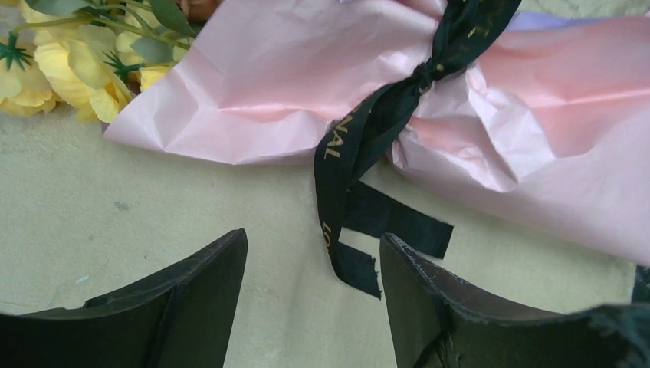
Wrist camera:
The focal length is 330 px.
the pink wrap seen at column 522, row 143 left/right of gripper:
Right.
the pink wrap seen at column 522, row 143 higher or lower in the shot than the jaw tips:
Higher.
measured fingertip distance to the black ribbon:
9 centimeters.
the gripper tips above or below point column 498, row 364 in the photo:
Above.
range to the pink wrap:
16 centimeters.
